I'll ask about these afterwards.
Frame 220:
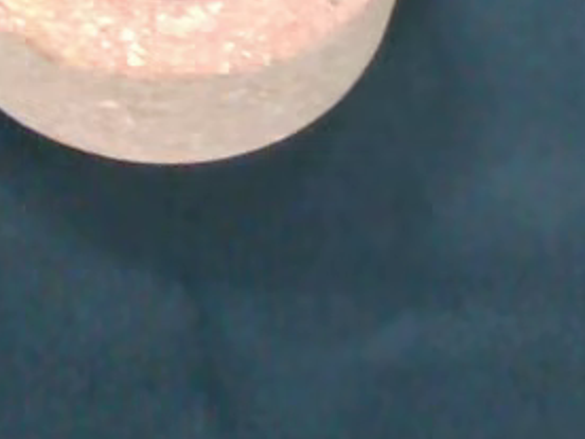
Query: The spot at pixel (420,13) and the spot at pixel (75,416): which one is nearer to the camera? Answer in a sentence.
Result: The nearer one is the spot at pixel (75,416).
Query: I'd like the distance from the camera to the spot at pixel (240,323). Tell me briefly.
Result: Somewhere near 19.9 cm.
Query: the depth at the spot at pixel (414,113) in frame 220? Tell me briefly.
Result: Around 21.5 cm.
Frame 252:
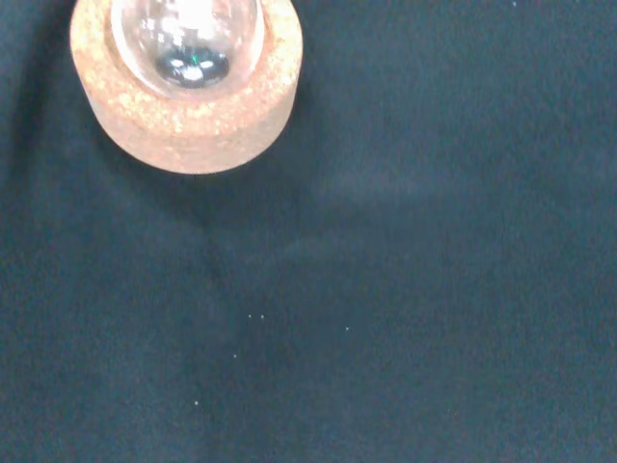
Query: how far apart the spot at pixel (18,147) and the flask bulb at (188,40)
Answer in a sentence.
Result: My estimate is 7.6 cm.
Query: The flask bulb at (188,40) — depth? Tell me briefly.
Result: Around 18.8 cm.
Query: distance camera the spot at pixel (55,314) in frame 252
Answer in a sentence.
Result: The camera is 19.5 cm from the spot at pixel (55,314) in frame 252.
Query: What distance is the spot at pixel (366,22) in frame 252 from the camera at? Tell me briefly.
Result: Approximately 24.9 cm.
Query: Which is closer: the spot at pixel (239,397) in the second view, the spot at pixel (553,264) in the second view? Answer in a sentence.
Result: The spot at pixel (239,397) in the second view is nearer.
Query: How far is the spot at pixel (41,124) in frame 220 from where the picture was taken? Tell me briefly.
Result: Depth: 19.9 cm.
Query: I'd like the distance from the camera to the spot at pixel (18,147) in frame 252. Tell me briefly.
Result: Close to 21.2 cm.
